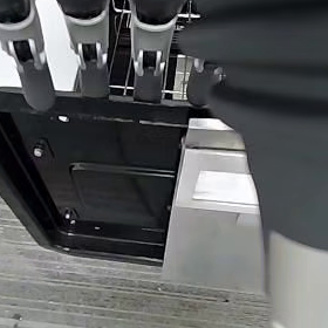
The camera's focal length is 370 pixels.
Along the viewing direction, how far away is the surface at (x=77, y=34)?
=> about 0.151 m
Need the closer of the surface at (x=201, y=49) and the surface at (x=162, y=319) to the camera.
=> the surface at (x=201, y=49)
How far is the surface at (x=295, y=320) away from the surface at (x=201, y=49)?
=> about 0.057 m
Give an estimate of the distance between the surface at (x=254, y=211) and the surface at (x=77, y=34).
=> about 0.158 m
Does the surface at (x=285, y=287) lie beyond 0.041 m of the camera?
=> yes
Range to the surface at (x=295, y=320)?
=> about 0.075 m
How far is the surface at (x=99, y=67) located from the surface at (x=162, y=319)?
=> about 0.624 m
